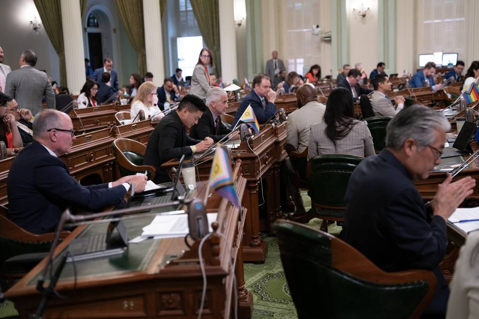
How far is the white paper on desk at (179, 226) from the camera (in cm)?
202.3
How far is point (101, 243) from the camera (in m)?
1.856
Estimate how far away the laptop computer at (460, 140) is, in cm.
364.3
